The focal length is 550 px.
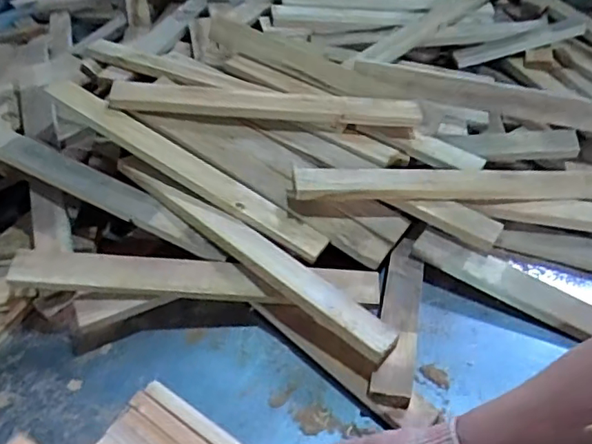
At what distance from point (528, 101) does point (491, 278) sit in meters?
0.401

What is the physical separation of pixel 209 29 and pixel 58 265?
66.1 cm

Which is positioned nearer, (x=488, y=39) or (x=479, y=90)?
(x=479, y=90)

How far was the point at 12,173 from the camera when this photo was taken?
921 mm

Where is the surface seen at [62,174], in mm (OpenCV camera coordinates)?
(-377, -77, 881)

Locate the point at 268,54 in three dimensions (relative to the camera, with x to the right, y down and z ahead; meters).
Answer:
(-0.058, -0.350, 1.143)

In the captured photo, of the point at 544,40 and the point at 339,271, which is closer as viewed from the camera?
the point at 339,271

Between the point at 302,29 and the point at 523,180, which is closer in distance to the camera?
the point at 523,180

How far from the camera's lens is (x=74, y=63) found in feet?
3.827

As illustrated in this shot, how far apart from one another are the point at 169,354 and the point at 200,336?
5.1cm

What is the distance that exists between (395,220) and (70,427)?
550 mm

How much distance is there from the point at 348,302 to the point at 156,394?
27.3 cm

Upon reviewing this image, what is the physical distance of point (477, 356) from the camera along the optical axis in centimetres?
73.3

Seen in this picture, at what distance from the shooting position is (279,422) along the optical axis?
2.223 feet

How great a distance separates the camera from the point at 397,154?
3.143 ft

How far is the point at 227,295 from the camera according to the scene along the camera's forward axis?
0.768 m

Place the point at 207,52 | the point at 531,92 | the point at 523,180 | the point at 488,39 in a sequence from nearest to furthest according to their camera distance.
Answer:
the point at 523,180 < the point at 531,92 < the point at 207,52 < the point at 488,39

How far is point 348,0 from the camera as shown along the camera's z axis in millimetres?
1318

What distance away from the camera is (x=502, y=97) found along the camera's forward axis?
1032 millimetres

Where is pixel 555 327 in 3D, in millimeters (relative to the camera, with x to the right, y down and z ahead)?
(358, 145, 751)

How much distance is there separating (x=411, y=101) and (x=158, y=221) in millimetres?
504

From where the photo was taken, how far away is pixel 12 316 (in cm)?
81.3

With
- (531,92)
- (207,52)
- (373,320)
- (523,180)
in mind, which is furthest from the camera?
(207,52)
